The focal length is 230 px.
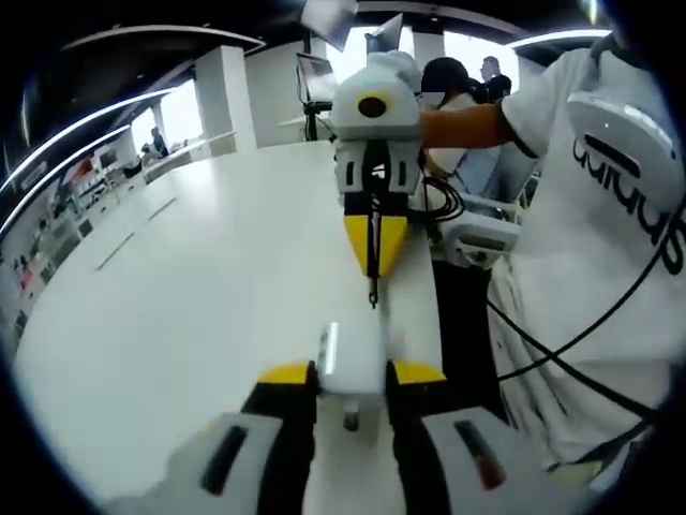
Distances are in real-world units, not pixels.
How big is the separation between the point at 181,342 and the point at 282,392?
14.2cm

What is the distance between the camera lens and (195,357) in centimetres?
13.8

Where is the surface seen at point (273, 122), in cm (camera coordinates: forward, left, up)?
(416.8, 162.0, 294.6)

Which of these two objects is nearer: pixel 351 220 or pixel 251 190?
pixel 351 220

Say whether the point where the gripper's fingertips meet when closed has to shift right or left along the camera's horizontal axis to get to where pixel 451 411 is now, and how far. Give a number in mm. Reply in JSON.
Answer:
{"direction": "right", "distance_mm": 37}

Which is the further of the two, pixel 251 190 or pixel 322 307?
pixel 251 190

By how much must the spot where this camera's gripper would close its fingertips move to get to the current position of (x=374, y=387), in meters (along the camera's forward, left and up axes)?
(-0.035, -0.015, -0.008)

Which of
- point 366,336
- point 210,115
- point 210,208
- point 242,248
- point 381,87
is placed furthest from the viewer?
point 210,115

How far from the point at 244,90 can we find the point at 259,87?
62.2cm

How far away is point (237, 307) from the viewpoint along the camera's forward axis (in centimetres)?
18.1

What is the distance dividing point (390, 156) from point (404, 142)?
0.070 ft

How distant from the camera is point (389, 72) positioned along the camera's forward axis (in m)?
0.135

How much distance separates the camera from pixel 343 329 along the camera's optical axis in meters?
0.116

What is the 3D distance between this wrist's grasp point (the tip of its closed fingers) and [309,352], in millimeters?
36

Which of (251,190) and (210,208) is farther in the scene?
(251,190)

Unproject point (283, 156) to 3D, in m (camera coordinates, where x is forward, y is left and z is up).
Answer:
(0.604, 0.189, 0.297)

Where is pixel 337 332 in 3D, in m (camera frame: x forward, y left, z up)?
(0.115, 0.005, -0.040)

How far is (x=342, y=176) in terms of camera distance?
19.6 cm

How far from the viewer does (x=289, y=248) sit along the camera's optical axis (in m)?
0.242

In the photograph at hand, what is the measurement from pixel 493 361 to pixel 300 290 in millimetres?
248

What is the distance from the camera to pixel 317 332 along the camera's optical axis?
160 mm

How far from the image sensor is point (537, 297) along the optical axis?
0.196 m

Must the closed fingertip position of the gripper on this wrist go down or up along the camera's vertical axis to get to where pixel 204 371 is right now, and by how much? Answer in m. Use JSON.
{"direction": "down", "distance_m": 0.037}

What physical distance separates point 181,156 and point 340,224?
10.598ft

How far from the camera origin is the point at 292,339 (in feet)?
0.508

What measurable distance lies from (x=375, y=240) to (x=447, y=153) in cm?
66.4

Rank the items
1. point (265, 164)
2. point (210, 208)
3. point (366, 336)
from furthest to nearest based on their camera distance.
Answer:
point (265, 164) > point (210, 208) > point (366, 336)
